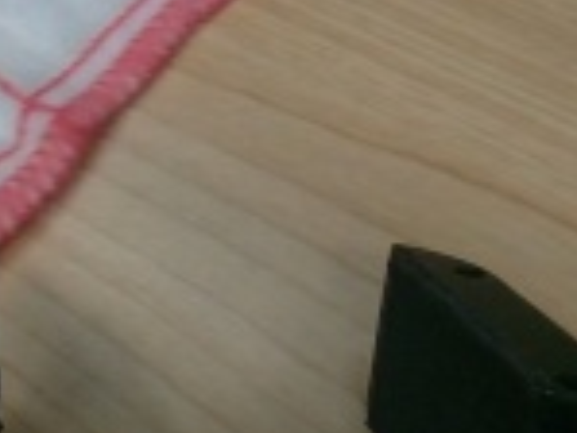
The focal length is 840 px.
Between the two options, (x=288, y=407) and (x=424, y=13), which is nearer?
(x=288, y=407)

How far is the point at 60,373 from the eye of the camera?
11.0 centimetres

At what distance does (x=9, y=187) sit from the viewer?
12.5 cm

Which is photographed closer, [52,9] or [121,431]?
[121,431]

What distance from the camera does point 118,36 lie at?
142 mm

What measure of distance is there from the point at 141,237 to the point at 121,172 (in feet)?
0.040

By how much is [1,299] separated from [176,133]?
0.126ft

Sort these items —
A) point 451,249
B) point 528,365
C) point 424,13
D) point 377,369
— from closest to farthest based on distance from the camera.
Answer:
point 528,365
point 377,369
point 451,249
point 424,13

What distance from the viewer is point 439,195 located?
13.1 centimetres

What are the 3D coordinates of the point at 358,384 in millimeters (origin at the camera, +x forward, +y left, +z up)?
(114, -9, -22)

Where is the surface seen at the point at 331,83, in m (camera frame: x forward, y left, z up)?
(0.141, -0.006, 0.021)

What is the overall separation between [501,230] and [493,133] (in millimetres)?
17

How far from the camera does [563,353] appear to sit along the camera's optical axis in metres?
0.076

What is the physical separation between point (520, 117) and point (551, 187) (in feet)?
0.042

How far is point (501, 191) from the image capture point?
13.3 cm

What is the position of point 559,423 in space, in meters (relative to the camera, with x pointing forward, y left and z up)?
(0.070, -0.020, -0.016)

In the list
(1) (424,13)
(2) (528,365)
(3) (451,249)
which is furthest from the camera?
(1) (424,13)

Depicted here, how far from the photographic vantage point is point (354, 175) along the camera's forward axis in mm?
132

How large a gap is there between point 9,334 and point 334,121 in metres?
0.060

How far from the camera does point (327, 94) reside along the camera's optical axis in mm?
139

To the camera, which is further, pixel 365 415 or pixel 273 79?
pixel 273 79

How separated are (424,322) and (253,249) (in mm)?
42

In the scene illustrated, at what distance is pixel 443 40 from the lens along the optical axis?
0.147 m
